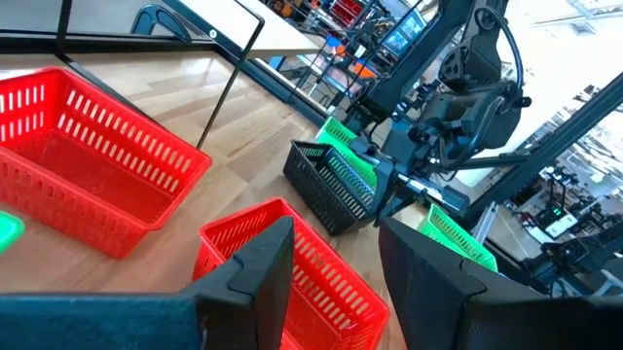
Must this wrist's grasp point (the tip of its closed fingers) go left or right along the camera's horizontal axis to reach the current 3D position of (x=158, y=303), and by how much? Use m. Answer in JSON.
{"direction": "left", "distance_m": 0.027}

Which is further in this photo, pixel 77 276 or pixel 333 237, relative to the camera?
pixel 333 237

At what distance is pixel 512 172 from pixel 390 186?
0.426 m

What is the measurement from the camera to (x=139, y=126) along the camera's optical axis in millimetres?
286

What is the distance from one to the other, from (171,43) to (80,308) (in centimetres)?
64.6

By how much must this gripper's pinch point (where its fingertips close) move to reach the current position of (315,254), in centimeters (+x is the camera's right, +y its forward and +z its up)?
(-0.8, 20.1, -5.6)

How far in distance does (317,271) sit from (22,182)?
0.237 m

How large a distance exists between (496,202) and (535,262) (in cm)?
25.0

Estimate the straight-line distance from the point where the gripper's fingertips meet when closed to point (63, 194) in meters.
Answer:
0.190

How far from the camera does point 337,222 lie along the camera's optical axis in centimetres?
43.7

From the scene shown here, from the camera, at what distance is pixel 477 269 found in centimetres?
6.9

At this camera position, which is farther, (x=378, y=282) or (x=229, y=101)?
(x=229, y=101)

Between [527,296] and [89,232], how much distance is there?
0.255 m

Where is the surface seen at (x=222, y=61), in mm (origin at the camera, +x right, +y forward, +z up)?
(-206, 711, 263)

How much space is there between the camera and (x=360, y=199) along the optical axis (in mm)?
512

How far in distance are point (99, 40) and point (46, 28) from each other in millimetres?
64

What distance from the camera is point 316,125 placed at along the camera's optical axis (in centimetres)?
76.3

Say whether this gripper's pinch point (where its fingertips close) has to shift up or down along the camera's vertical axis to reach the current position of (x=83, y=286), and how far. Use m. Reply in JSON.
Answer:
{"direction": "down", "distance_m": 0.053}

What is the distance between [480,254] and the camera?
60.2cm

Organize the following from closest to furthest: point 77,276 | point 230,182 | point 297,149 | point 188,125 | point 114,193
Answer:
point 77,276
point 114,193
point 230,182
point 188,125
point 297,149

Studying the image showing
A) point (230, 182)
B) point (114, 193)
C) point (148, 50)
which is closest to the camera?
point (114, 193)

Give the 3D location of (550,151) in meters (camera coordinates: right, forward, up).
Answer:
(0.503, 0.663, 0.057)

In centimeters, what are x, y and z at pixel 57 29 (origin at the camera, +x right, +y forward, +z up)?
(-29.5, 36.0, 17.2)

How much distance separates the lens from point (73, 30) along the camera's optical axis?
1.317 feet

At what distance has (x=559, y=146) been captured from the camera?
0.653 metres

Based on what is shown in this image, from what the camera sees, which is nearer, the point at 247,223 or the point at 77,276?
the point at 77,276

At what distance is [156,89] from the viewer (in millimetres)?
450
